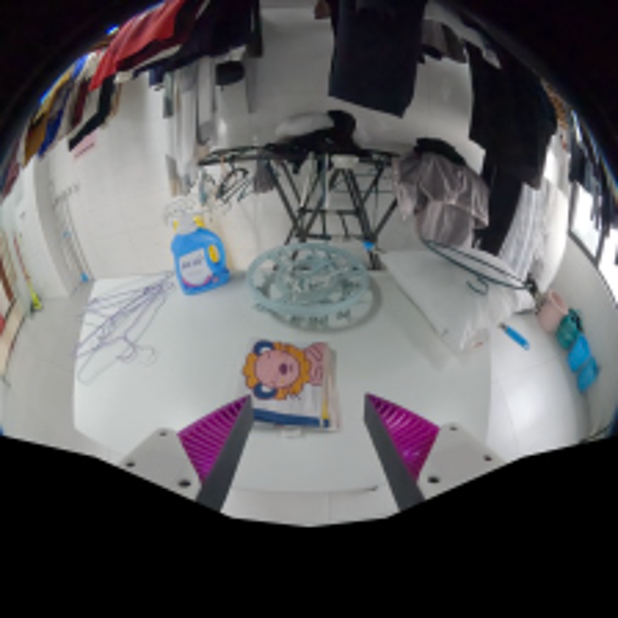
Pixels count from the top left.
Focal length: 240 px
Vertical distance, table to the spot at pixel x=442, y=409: 0 mm.
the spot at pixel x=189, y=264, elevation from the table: 98 mm.
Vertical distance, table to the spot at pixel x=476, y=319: 102 mm.
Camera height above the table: 414 mm.
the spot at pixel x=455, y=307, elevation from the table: 104 mm.
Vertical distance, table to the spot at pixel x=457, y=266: 144 mm.
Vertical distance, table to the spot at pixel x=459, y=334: 75 mm.
